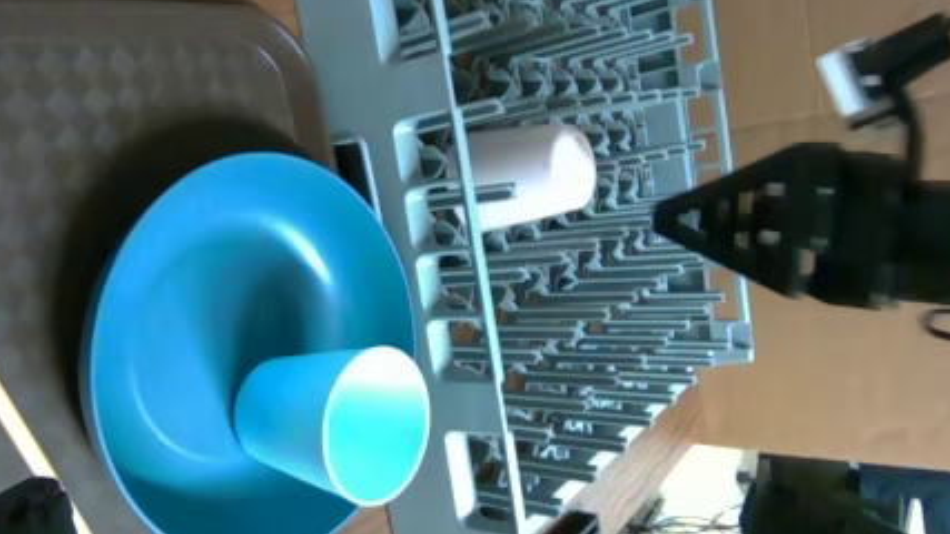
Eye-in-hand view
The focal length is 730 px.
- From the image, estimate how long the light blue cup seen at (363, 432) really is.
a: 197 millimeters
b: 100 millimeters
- b
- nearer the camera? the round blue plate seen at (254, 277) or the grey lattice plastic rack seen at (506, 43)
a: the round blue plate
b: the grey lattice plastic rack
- a
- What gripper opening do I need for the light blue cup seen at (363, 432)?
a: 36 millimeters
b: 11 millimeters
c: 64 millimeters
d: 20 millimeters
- c
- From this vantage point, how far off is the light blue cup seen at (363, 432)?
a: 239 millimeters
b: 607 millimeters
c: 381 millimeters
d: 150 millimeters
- c
